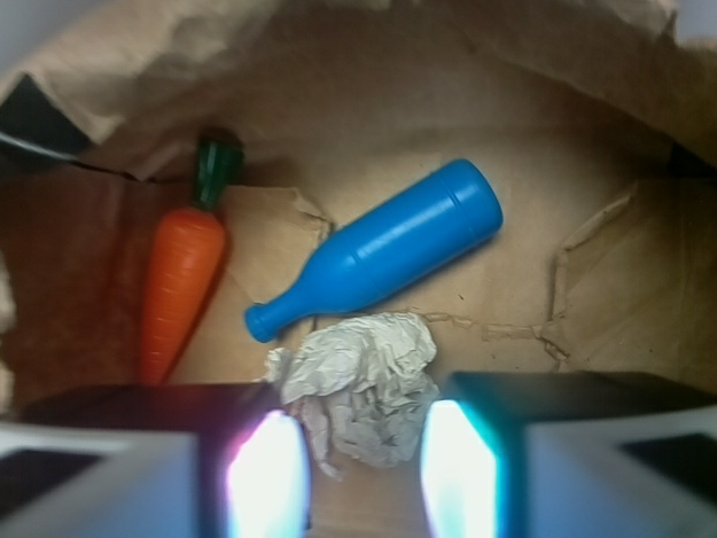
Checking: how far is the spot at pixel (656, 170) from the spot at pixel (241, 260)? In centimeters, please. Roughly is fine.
about 18 cm

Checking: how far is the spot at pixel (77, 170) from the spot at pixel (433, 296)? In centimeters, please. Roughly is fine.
about 15 cm

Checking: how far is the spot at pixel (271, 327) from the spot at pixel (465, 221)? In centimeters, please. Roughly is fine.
about 9 cm

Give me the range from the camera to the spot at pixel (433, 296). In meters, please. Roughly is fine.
about 0.17 m

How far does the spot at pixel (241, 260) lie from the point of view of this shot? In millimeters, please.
about 179 mm

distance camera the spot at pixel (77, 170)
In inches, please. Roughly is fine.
about 5 in

